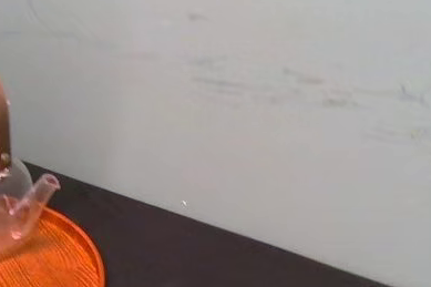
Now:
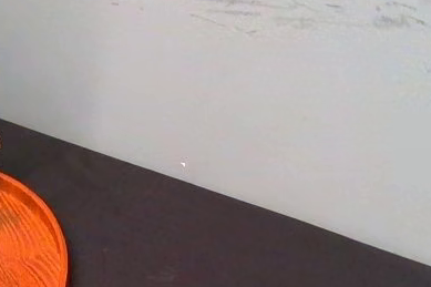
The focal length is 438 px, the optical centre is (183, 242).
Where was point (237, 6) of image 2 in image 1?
[226, 87]
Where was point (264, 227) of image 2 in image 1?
[248, 250]
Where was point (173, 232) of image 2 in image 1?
[178, 253]
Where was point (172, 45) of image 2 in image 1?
[177, 113]
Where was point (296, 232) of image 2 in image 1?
[272, 254]
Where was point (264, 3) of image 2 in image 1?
[246, 87]
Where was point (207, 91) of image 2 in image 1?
[204, 147]
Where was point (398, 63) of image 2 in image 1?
[341, 131]
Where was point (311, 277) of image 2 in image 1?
[283, 286]
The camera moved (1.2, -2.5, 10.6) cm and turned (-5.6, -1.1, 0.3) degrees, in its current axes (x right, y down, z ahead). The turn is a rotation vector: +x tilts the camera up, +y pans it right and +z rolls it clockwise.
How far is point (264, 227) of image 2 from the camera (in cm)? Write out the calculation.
Match in image 1: (248, 250)
Lens distortion: small
Without the rotation = (248, 250) rotated by (5.6, 1.1, -0.3) degrees = (257, 207)
Disparity in y = 207 − 227 = -20 px
Pixels from centre = 207 − 242 = -35 px
Depth = (focal length × move down − pixels from centre × move ahead) / disparity = (438 × (-2.5) − (-35) × 10.6) / (-20) = (-1095 − (-371)) / (-20) = -724 / (-20) = 36.2 cm
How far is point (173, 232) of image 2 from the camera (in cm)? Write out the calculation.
Match in image 1: (178, 253)
Lens distortion: small
Without the rotation = (178, 253) rotated by (5.6, 1.1, -0.3) degrees = (186, 210)
Disparity in y = 210 − 232 = -22 px
Pixels from centre = 210 − 242 = -32 px
Depth = (focal length × move down − pixels from centre × move ahead) / disparity = (438 × (-2.5) − (-32) × 10.6) / (-22) = (-1095 − (-339.2)) / (-22) = -755.8 / (-22) = 34.4 cm
